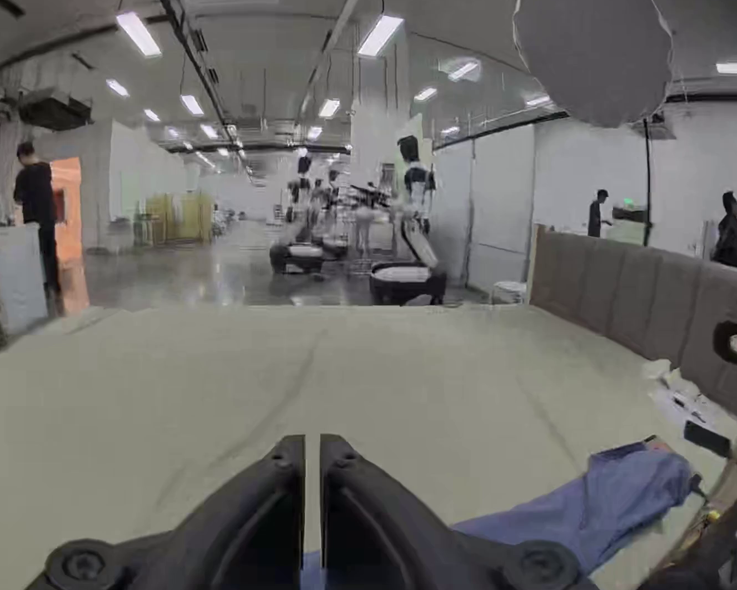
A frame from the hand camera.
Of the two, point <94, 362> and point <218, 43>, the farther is point <218, 43>.
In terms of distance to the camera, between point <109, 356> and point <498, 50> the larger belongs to point <498, 50>.
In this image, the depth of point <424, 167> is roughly 2.62 m.
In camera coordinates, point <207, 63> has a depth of 6.04 m.
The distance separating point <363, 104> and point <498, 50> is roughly 4.00 m.
